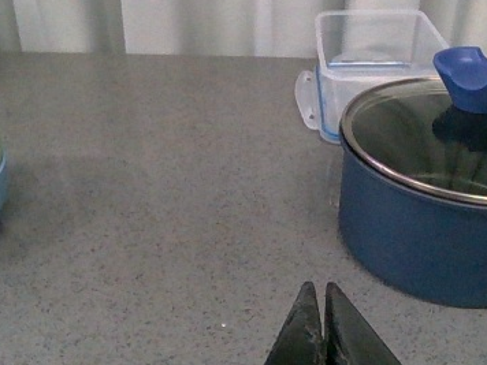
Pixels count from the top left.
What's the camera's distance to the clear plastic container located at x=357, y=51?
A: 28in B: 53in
A: 28in
